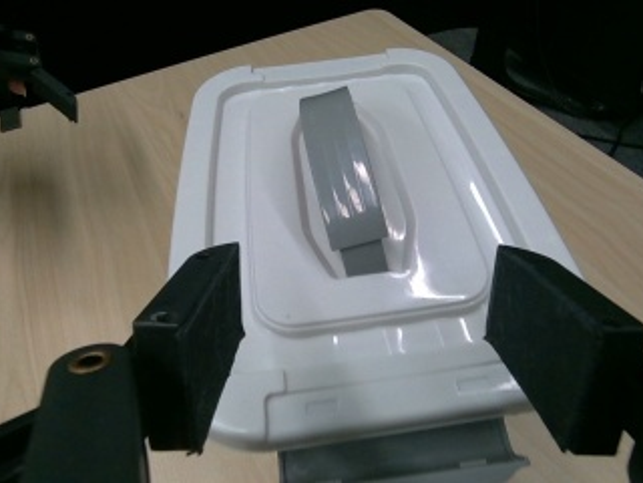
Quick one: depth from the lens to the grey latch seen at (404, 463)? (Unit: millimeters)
158 millimeters
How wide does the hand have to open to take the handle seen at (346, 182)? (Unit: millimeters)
24 millimeters
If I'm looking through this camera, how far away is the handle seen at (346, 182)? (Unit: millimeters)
183 millimeters
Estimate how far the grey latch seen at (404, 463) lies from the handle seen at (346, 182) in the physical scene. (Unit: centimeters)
11.0 centimeters
